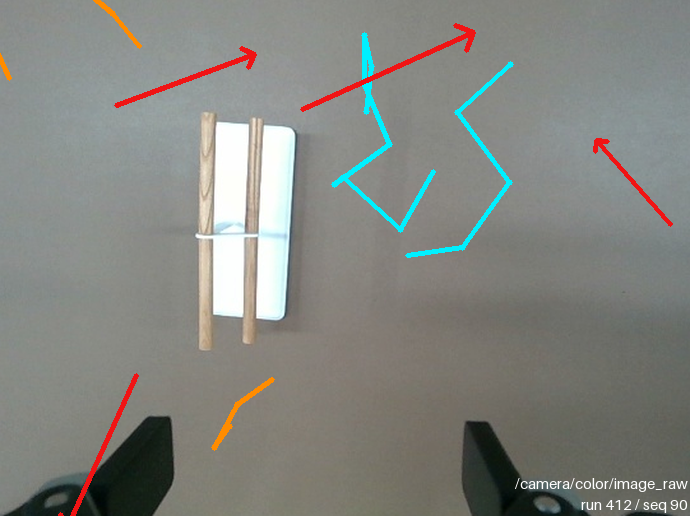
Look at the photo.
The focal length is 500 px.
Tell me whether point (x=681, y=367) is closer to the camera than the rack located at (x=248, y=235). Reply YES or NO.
NO
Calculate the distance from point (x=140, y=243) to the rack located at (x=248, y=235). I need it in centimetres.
19.9cm
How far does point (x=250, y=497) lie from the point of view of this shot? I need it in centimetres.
68.2cm
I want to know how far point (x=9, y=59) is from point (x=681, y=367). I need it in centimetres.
92.3cm
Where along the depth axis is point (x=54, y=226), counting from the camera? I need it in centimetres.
63.0cm
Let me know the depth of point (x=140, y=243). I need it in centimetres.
63.0cm
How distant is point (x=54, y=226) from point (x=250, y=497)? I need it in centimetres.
44.8cm
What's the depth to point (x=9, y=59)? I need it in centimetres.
59.8cm
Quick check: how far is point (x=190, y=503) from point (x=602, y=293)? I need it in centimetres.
62.3cm
